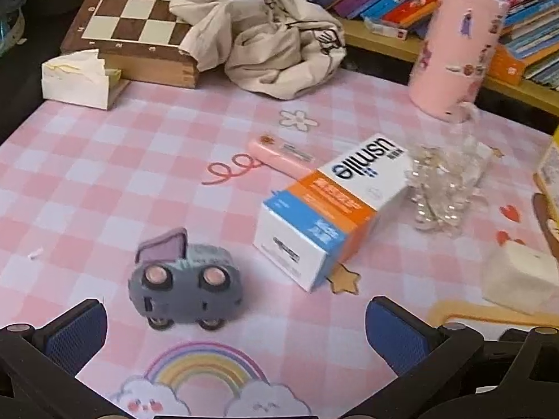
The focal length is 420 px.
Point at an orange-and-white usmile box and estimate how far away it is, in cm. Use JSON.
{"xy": [330, 211], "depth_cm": 26.0}
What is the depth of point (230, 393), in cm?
20.8
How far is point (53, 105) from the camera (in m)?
0.382
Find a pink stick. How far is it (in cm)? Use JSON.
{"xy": [282, 152], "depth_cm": 33.5}
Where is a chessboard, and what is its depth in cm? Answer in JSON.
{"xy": [140, 19], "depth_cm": 40.2}
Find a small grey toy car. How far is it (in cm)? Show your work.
Location: (184, 286)
Edge pixels: (128, 279), (241, 279)
Span in pixels = 241 - 128 = 113 px
Real span ≈ 6.0 cm
Depth = focal length × real span / span in pixels = 420 × 6.0 / 113 = 22.3 cm
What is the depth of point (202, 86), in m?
0.432
